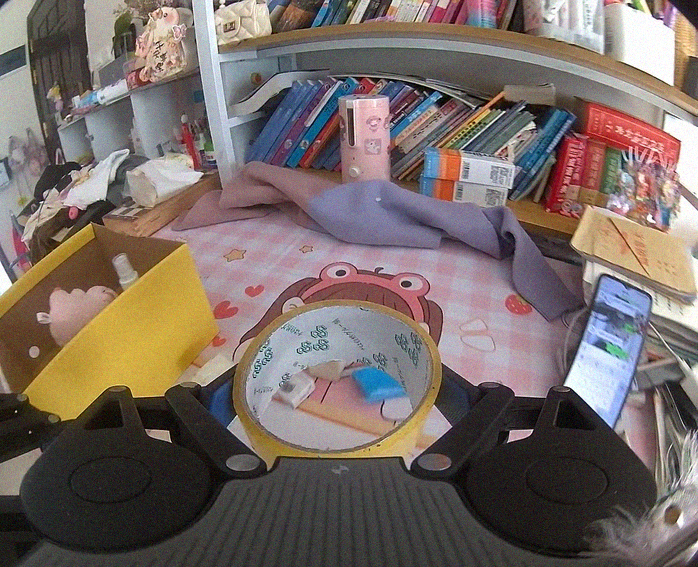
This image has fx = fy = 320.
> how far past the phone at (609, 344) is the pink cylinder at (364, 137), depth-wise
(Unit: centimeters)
approx. 23.5 centimetres
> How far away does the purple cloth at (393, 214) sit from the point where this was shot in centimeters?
approx. 45.2 centimetres
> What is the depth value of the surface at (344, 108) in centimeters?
approx. 44.4 centimetres
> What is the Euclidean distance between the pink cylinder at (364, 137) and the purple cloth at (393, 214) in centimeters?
approx. 13.3 centimetres
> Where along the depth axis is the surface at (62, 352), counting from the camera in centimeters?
approx. 17.3 centimetres
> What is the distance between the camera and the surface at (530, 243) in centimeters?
approx. 38.5 centimetres
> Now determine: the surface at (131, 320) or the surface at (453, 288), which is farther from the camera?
the surface at (453, 288)
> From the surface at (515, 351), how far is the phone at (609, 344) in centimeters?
approx. 10.4 centimetres
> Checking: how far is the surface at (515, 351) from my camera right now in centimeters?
approx. 30.2 centimetres
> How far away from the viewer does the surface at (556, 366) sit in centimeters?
approx. 28.0 centimetres
